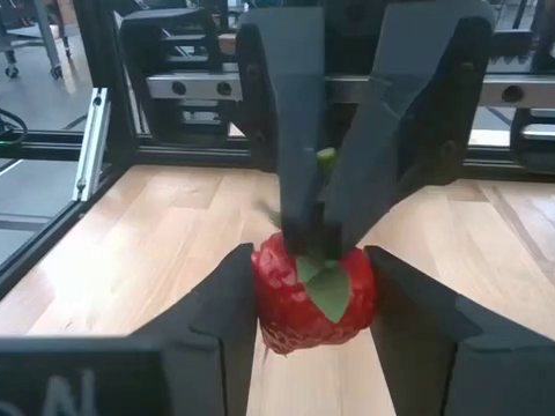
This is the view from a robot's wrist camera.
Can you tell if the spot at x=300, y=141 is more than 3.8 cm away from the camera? yes
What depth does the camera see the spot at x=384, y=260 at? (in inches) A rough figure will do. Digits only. 4
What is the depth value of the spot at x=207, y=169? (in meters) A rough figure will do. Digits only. 0.54
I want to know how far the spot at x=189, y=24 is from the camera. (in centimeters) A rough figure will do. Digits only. 14
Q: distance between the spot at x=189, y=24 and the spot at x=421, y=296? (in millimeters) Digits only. 125
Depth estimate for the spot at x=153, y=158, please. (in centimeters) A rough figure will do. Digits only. 55
